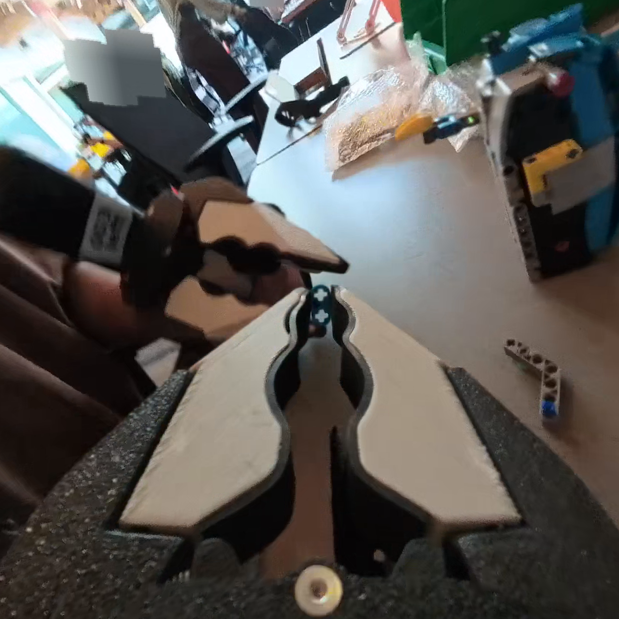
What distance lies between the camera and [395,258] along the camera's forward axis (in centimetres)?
33.9

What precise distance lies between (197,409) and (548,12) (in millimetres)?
553

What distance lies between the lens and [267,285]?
0.270 m

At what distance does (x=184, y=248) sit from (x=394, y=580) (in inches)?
8.48

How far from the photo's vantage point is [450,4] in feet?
1.382

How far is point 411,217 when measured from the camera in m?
0.367

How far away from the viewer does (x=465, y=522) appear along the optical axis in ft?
0.199

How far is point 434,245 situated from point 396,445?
10.72 inches

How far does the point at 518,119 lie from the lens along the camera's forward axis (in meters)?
0.187

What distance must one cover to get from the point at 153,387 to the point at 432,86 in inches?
18.69

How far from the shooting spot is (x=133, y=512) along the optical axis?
0.210 ft

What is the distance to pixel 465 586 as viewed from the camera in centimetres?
4.9

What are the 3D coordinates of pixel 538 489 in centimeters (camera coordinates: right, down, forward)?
(3.9, 3.0, 6.5)

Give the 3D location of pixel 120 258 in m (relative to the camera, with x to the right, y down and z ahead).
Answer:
(-0.119, -0.031, 0.264)

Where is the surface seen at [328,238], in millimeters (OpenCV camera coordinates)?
(21, -72, 424)

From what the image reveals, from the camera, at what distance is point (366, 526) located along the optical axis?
7.2 centimetres
